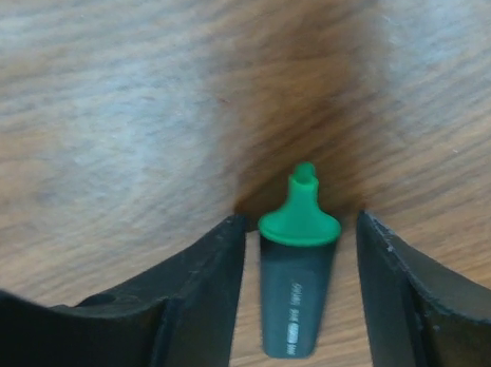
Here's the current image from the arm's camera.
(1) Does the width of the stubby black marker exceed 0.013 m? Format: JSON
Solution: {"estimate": true}
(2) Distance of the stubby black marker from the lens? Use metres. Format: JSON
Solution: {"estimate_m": 0.143}
